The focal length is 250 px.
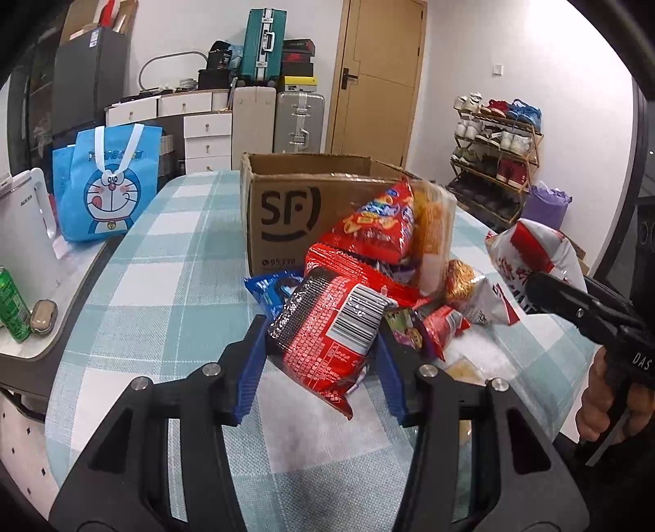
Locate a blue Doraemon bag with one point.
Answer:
[107,184]

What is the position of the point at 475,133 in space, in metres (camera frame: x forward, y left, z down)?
(1.533, -1.218, -0.978)

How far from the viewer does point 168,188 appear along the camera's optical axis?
0.531 metres

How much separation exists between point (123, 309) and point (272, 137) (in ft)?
6.113

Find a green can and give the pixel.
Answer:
(12, 307)

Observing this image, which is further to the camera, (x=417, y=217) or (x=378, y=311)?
(x=417, y=217)

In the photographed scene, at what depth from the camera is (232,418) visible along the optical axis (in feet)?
0.198

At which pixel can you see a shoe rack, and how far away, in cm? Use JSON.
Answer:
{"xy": [495, 152], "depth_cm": 150.1}

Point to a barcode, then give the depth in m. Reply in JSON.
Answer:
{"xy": [332, 327], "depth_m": 0.115}

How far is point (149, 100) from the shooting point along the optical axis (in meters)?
1.308

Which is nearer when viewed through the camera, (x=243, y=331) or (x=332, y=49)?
(x=243, y=331)

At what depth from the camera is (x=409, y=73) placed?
7.089 feet

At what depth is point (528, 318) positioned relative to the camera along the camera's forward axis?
27.8cm

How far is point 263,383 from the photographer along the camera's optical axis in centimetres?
18.3

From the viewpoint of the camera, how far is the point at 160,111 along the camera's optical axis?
140.6 centimetres

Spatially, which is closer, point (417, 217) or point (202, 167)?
point (417, 217)

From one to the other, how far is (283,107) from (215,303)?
1844 mm

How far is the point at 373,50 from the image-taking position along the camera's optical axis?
1.935 m

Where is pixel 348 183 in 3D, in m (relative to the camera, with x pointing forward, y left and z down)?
(0.247, -0.029, -0.075)

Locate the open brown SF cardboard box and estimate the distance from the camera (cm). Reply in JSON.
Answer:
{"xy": [287, 213], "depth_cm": 24.4}

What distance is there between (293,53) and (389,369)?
7.418 ft

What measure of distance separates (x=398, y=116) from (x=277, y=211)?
111.43 inches
